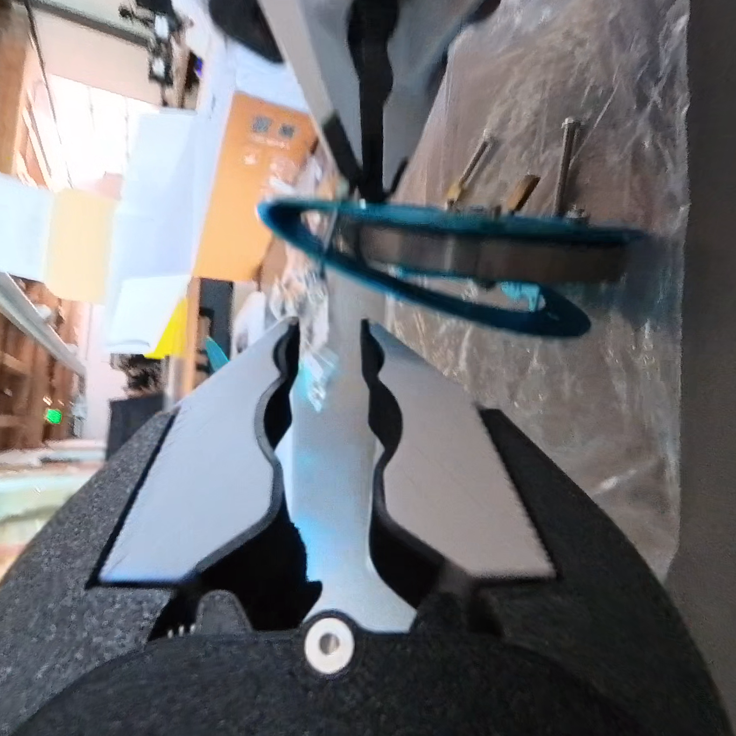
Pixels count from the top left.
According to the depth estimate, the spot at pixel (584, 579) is 0.065 metres from the camera.
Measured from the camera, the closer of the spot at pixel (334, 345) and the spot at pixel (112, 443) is the spot at pixel (334, 345).
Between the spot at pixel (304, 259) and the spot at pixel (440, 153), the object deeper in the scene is the spot at pixel (304, 259).
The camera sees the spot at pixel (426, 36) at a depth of 0.118 metres.
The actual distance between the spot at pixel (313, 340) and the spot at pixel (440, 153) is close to 0.197 metres.
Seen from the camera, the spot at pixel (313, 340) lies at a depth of 0.396 metres.
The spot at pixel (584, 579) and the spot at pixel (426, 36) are 0.132 metres apart.
